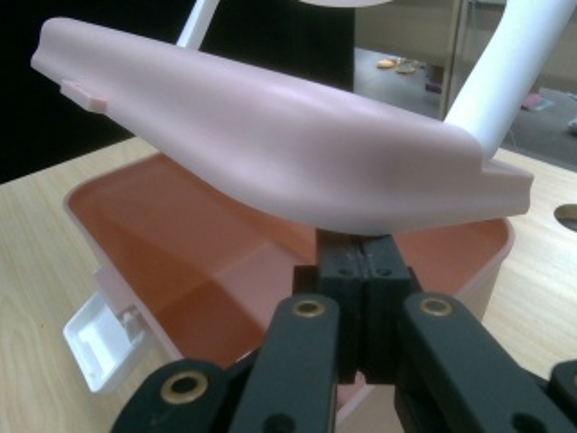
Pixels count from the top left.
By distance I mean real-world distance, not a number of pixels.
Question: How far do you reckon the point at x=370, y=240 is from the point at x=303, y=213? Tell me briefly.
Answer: 1.8 cm

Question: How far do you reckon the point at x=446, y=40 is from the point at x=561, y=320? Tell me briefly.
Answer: 146.7 cm

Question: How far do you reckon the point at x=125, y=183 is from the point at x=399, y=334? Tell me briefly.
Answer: 23.8 cm

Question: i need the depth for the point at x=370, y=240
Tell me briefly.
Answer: About 9.1 cm.

